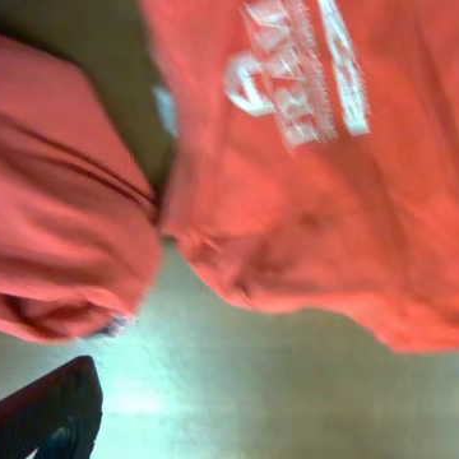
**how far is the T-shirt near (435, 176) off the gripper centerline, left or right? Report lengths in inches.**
Approximately 4.1in to the right.

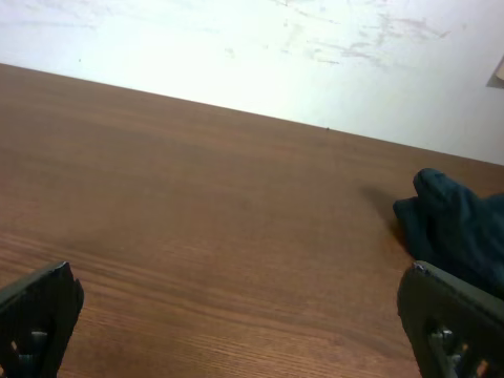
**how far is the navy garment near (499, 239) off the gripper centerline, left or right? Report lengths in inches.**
Approximately 8.9in to the right.

